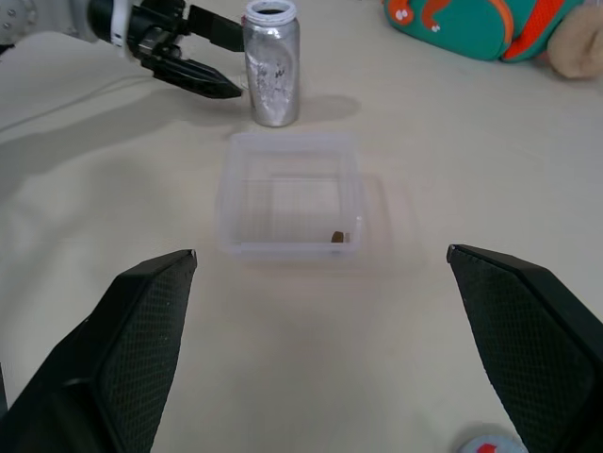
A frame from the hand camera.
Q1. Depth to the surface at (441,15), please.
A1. Maybe 19.5 in.

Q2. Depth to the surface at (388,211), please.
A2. Maybe 12.6 in.

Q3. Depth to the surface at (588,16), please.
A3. Maybe 17.0 in.

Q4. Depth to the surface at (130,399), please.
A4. Maybe 2.5 in.

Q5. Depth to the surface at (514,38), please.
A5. Maybe 18.4 in.

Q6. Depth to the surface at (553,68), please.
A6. Maybe 19.5 in.

